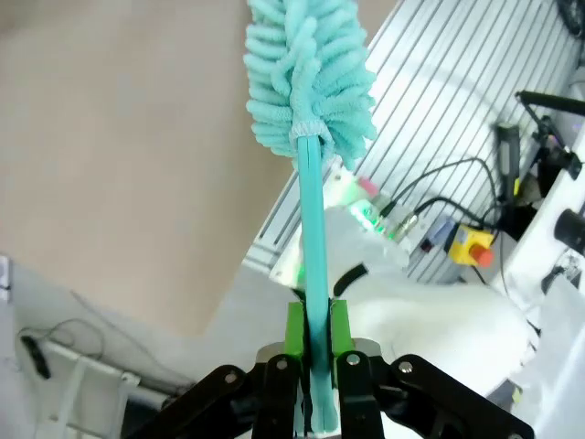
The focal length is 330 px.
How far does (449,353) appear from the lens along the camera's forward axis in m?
0.261

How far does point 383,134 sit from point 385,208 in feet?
0.418

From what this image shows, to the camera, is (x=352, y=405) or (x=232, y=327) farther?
(x=232, y=327)

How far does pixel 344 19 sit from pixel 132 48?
288 millimetres

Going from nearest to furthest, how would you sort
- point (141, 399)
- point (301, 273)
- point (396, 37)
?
1. point (396, 37)
2. point (301, 273)
3. point (141, 399)

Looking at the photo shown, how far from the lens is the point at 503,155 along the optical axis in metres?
0.580

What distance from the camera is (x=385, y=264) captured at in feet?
1.401

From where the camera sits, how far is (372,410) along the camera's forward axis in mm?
79

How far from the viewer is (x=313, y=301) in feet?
0.438

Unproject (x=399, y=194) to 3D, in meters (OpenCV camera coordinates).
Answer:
(0.180, -0.055, 0.565)

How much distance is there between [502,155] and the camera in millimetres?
582

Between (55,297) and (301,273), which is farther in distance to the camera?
(55,297)

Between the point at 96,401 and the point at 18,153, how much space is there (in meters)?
2.046

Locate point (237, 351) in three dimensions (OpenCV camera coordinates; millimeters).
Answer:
(-317, 663, 1644)

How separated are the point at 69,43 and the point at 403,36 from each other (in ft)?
1.640

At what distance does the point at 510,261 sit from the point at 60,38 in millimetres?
846

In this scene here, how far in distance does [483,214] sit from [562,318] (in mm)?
289

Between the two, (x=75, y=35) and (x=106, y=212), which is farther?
(x=106, y=212)

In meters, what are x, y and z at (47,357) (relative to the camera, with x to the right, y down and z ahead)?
(-1.505, 0.791, 1.472)

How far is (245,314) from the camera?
1.551m

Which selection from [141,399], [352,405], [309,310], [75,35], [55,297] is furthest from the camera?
[141,399]

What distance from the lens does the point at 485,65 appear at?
51.9 centimetres

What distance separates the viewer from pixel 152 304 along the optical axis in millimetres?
441
